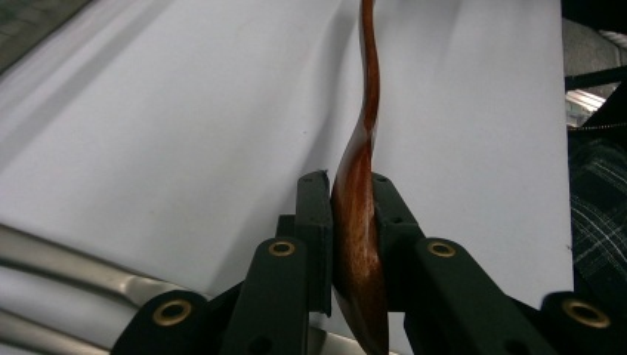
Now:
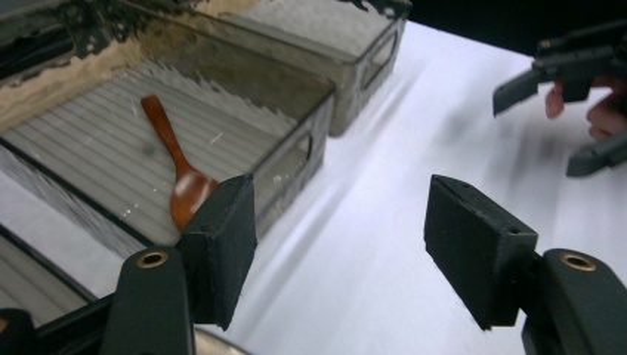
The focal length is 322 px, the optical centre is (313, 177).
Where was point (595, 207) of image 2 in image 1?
[499, 13]
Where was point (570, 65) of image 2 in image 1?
out of view
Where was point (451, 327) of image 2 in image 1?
[301, 151]
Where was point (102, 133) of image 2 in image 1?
out of view
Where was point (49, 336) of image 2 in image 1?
on the gripper
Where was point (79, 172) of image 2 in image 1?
out of view
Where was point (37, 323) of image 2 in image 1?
out of view
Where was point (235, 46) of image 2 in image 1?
out of view
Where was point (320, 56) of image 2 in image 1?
out of view
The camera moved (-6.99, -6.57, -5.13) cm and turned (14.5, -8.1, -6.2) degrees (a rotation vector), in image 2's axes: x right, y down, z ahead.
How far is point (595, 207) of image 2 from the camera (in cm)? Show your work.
In image 1: (499, 13)
Lens distortion: small
Corrected for the turn = (499, 13) rotated by (-14.5, 8.1, 6.2) degrees = (559, 118)
Parallax in y = 118 − 207 = -89 px
Pixels from centre = 118 − 177 = -59 px
Depth = (focal length × move down − pixels from centre × move ahead) / parallax = (322 × (-6.57) − (-59) × (-5.13)) / (-89) = (-2115.54 − 302.67) / (-89) = -2418.21 / (-89) = 27.2 cm
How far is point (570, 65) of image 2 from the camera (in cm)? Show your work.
In image 1: out of view, so can't triangulate
Depth ≈ 23.9 cm
